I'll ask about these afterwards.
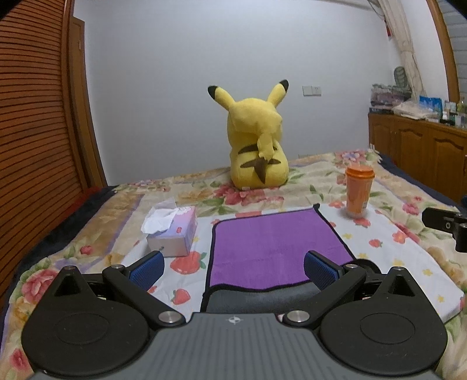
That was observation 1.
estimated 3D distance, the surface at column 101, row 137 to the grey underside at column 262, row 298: 80.7 in
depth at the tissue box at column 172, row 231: 18.4 in
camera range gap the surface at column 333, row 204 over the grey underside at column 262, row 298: 12.3 in
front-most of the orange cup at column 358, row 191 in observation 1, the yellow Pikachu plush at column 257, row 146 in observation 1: the orange cup
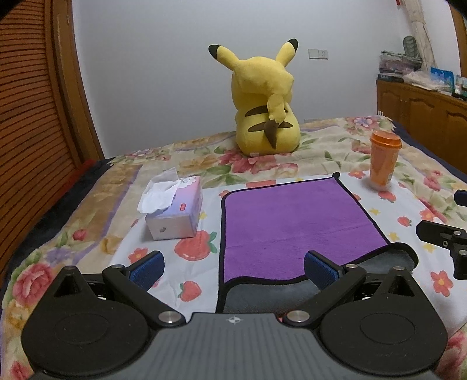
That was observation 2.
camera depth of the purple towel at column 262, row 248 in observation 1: 18.4 in
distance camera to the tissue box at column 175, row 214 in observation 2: 15.2 in
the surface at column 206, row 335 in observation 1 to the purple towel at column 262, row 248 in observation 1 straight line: 16.8 in
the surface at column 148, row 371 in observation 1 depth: 1.4 in
